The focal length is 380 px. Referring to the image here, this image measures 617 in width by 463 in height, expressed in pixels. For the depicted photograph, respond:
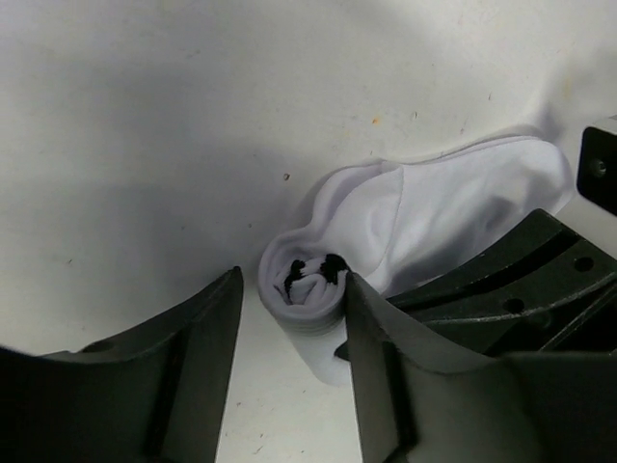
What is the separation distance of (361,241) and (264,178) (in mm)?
54

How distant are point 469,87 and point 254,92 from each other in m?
0.106

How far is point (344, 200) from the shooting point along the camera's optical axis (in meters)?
0.156

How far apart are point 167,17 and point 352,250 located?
0.108 m

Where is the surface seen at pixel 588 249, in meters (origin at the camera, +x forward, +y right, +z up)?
(0.164, 0.124, -0.007)

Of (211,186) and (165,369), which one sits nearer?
(165,369)

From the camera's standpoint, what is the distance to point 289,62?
0.391 ft

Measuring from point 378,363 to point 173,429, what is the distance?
0.145ft

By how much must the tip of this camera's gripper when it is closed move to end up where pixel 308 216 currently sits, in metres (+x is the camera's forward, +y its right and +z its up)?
(0.008, 0.007, 0.025)

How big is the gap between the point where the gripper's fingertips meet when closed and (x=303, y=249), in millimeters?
13

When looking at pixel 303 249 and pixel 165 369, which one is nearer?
pixel 165 369

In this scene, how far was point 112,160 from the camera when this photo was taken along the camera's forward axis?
10.6cm

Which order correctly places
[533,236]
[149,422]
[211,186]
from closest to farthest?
[149,422]
[211,186]
[533,236]

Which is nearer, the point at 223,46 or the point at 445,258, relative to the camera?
the point at 223,46

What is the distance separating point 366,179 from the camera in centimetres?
16.0

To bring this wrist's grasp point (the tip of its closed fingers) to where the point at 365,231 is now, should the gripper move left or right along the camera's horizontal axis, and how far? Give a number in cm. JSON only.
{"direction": "right", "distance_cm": 3.2}

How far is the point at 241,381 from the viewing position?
0.622 ft

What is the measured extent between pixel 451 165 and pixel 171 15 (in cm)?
14.3

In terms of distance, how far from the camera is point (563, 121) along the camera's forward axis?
0.229 meters

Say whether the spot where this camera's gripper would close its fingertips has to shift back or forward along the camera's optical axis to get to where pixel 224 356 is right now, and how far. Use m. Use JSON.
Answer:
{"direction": "back", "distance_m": 0.031}

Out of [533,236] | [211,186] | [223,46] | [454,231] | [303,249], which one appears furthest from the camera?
[454,231]

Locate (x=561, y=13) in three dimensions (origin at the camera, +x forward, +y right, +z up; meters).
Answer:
(0.178, 0.121, 0.105)

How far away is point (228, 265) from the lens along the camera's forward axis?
0.148 metres

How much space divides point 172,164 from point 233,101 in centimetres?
2.7

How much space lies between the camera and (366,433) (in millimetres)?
94

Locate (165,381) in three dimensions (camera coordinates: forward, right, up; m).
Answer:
(0.071, -0.027, -0.028)

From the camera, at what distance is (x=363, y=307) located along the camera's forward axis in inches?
4.14
